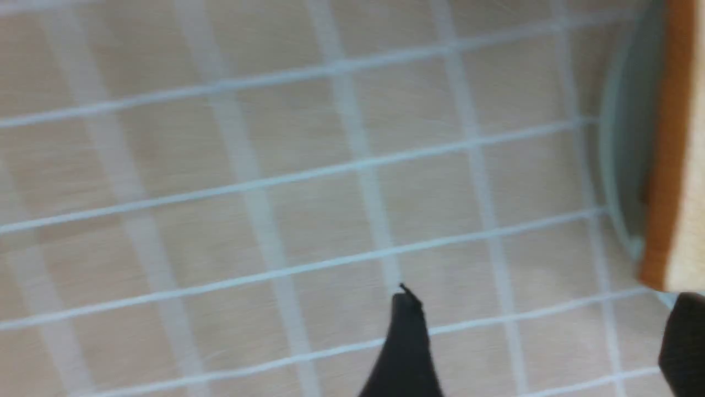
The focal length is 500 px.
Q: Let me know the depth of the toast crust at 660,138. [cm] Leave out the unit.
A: 19.0
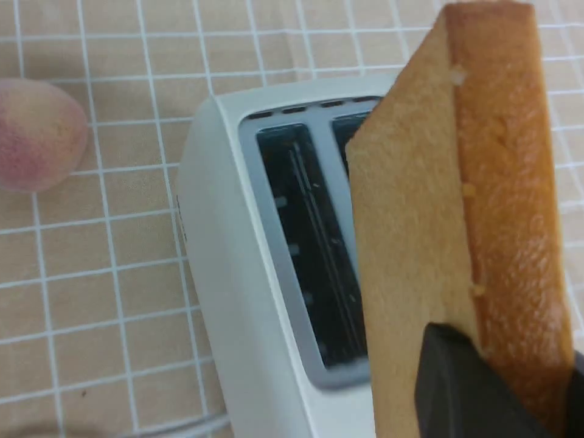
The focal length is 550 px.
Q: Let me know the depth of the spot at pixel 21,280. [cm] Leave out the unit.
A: 38.8
